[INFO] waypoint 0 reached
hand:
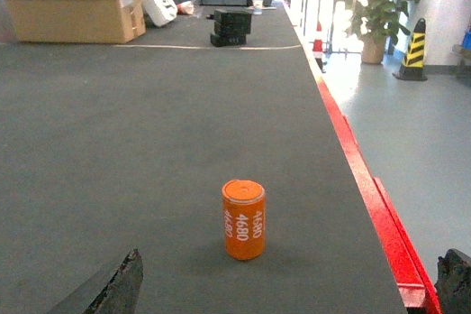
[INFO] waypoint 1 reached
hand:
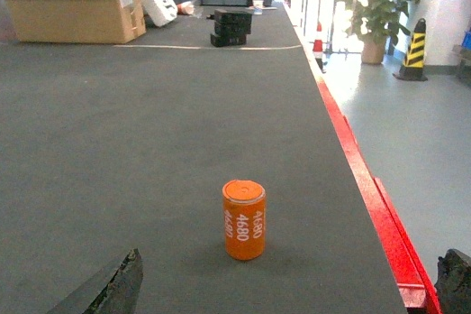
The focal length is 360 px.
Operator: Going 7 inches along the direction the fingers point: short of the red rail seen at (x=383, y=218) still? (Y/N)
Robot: Y
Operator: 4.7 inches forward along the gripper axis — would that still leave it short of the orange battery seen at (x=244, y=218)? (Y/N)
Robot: Y
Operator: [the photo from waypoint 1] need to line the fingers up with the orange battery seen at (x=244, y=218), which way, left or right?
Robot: left
